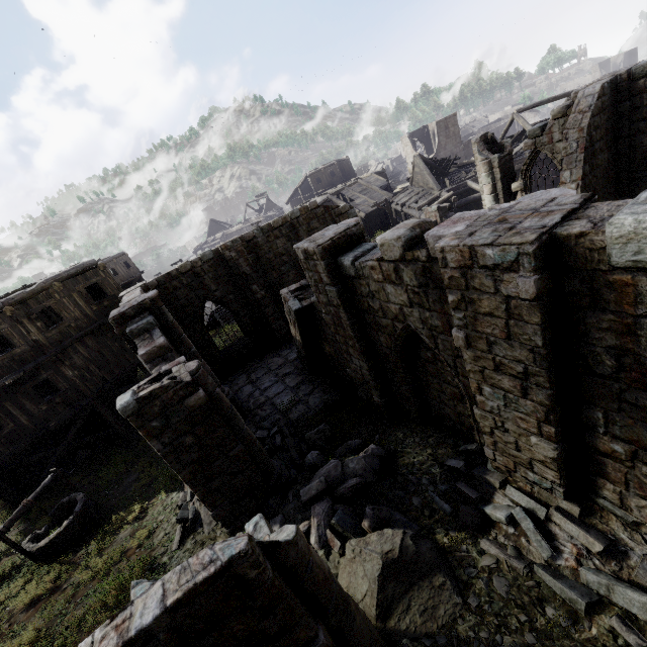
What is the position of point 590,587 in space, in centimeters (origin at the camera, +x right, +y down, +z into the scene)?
(361, 357, 437)

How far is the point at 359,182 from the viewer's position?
41.3 meters

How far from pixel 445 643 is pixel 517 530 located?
197 cm

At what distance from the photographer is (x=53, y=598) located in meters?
8.59

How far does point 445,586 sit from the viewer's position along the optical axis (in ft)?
16.2

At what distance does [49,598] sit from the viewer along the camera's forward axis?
28.4 ft

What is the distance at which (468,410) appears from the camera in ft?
21.5

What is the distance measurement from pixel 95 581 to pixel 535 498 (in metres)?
10.8

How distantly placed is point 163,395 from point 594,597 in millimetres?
7293

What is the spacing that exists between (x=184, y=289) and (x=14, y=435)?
9814mm

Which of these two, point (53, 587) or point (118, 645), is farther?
point (53, 587)

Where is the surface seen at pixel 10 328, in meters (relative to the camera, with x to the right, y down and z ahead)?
(-14.25, 0.21, 14.73)

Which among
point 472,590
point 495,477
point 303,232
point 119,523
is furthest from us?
point 303,232

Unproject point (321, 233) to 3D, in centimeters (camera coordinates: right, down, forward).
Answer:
(-4, -230, 823)

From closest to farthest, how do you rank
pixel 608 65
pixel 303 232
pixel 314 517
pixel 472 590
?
pixel 472 590 → pixel 314 517 → pixel 303 232 → pixel 608 65

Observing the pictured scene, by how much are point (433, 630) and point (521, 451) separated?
290 centimetres

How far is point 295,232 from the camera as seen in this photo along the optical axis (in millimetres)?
17766

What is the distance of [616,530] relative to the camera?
4645 mm

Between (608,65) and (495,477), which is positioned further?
(608,65)

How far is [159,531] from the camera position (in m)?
9.49

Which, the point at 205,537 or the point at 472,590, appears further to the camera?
the point at 205,537

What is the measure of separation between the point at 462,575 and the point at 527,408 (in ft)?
9.58

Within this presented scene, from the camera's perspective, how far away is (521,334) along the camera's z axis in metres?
3.98
